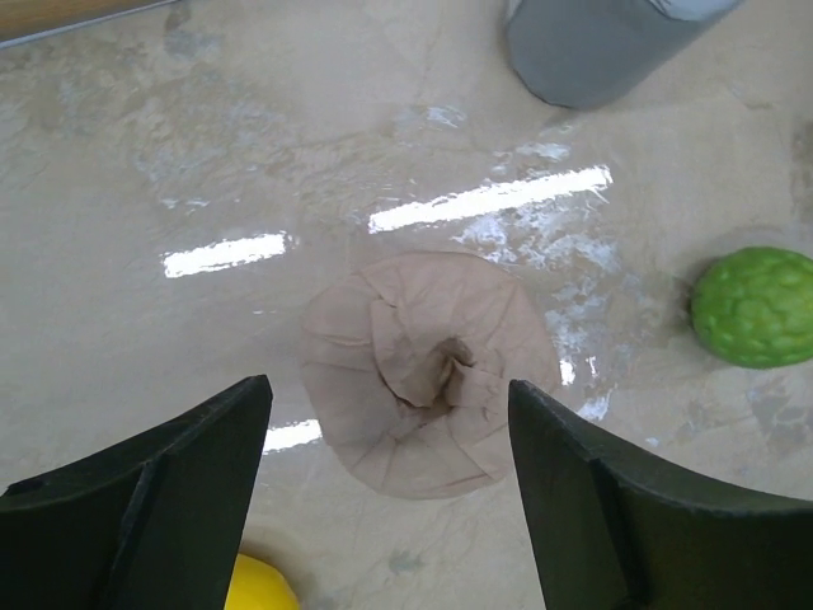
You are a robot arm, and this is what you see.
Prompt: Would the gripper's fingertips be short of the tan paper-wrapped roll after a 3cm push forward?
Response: Yes.

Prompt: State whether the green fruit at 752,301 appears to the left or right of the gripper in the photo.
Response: Right.

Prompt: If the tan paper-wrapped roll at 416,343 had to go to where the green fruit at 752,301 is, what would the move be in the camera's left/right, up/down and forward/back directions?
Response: 18.7cm to the right, then 1.8cm up, then 7.2cm forward.

